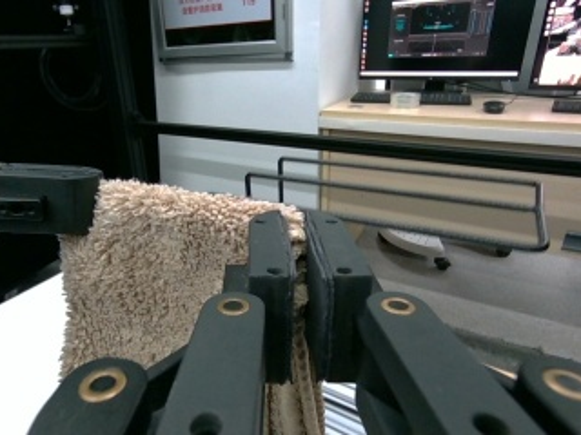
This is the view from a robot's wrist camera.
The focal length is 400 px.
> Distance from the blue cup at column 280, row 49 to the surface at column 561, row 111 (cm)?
No blue cup in view, so I can't say.
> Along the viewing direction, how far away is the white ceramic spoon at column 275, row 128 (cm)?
This photo doesn't show any white ceramic spoon.
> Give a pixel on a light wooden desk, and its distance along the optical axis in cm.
column 509, row 118, 123.3 cm
